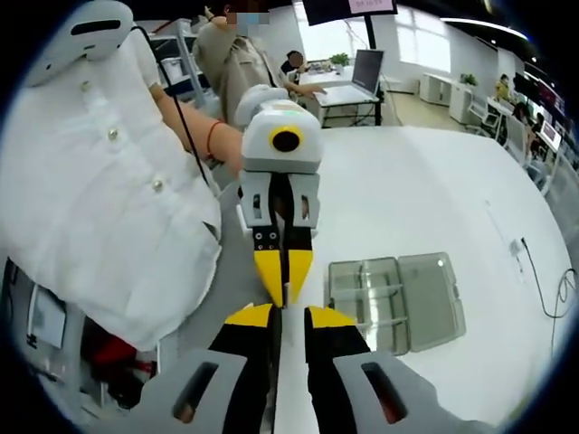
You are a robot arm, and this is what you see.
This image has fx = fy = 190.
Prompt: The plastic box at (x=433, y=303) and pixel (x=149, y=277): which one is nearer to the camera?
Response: pixel (x=149, y=277)

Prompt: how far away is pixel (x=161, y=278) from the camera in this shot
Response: 0.166 m

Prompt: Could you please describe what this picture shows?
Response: A wide-angle view of a bright office shows yellow-tipped grippers over a white table, with an open plastic case on it and people nearby and in the background.

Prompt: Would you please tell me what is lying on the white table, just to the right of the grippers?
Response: It is an open, see-through plastic case with compartments.

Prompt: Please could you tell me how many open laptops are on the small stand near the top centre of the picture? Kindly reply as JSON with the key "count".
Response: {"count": 1}

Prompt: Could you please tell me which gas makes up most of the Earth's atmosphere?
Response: Nitrogen makes up most of the Earth's atmosphere.

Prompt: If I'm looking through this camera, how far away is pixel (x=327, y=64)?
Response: 2.404 m

